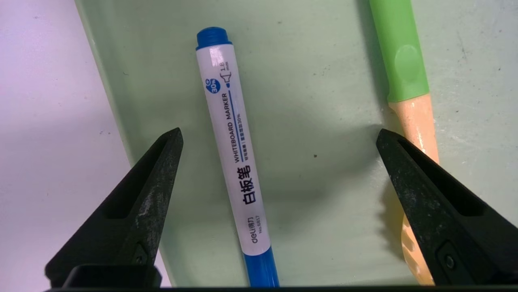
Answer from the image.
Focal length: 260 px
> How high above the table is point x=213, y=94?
1.5 centimetres
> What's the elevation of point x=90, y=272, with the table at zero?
8.0 centimetres
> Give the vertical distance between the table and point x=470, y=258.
6.4 centimetres
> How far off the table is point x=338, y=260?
0.0 centimetres
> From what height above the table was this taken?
12.5 centimetres
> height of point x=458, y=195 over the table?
4.6 centimetres
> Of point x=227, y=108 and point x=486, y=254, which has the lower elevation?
point x=227, y=108
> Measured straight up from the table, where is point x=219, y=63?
1.6 centimetres
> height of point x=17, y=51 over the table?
0.0 centimetres
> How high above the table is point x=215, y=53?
1.5 centimetres
